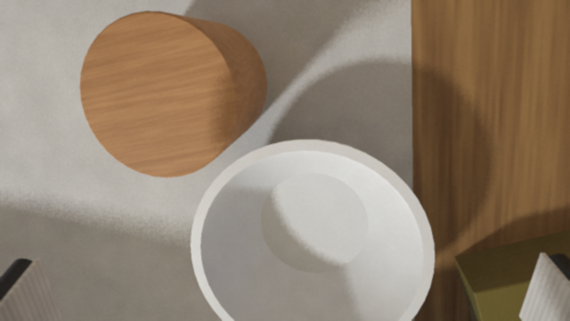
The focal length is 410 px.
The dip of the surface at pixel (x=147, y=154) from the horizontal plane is 0°.
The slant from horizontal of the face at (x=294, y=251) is 0°.
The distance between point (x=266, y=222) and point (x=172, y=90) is 8.0 centimetres.
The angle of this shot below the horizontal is 73°.
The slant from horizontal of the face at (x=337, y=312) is 59°.
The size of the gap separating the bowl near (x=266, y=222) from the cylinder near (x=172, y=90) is 0.5 centimetres.
